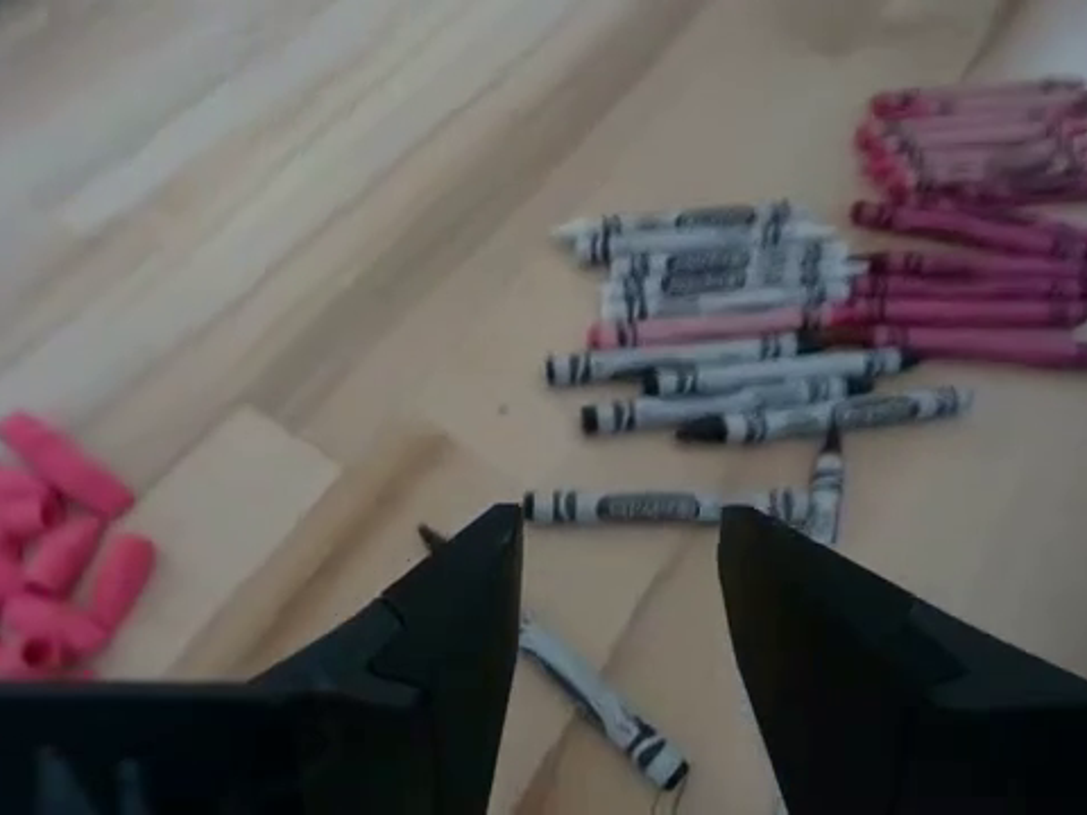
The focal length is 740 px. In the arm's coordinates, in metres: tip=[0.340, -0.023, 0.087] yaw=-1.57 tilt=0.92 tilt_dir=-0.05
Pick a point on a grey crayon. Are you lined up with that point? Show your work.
Grey crayon: at (703, 381)
Going straight down, the gripper lands at: (580, 680)
Offset right in the picture ≈ 0.038 m
Offset up in the picture ≈ 0.087 m
Picture right, in the arm's axes = (cos(yaw), sin(yaw)) = (cos(-1.57), sin(-1.57)) = (0.001, -1.000)
Picture up, in the arm's axes = (-sin(yaw), cos(yaw)) = (1.000, 0.001)
Move = offset right × picture right + offset up × picture up = 0.038 × (0.001, -1.000) + 0.087 × (1.000, 0.001) = (0.087, -0.038) m
Goal = tip + move = (0.340, -0.023) + (0.087, -0.038) = (0.427, -0.061) m
Length of the move = √(0.087² + (-0.038)²) = 0.095 m
Lined up (within 0.02 m)? 0.095 ≥ 0.02, so no
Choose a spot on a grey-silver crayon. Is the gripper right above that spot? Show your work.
Grey-silver crayon: at (617, 363)
Going straight down, the gripper lands at: (580, 680)
Offset right in the picture ≈ 0.012 m
Offset up in the picture ≈ 0.093 m
Picture right, in the arm's axes = (cos(yaw), sin(yaw)) = (cos(-1.57), sin(-1.57)) = (0.001, -1.000)
Picture up, in the arm's axes = (-sin(yaw), cos(yaw)) = (1.000, 0.001)
Move = offset right × picture right + offset up × picture up = 0.012 × (0.001, -1.000) + 0.093 × (1.000, 0.001) = (0.093, -0.012) m
Goal = tip + move = (0.340, -0.023) + (0.093, -0.012) = (0.433, -0.035) m
Length of the move = √(0.093² + (-0.012)²) = 0.094 m
Lined up (within 0.02 m)? 0.094 ≥ 0.02, so no
